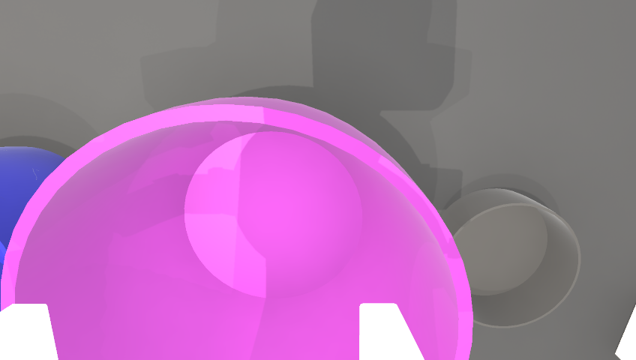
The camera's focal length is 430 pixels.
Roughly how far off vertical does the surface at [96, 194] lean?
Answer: roughly 6 degrees
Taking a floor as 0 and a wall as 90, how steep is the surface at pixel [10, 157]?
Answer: roughly 83 degrees
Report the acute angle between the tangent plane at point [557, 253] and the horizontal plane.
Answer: roughly 86 degrees
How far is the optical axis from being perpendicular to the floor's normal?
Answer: roughly 74 degrees
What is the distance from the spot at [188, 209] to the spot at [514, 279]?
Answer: roughly 16.2cm
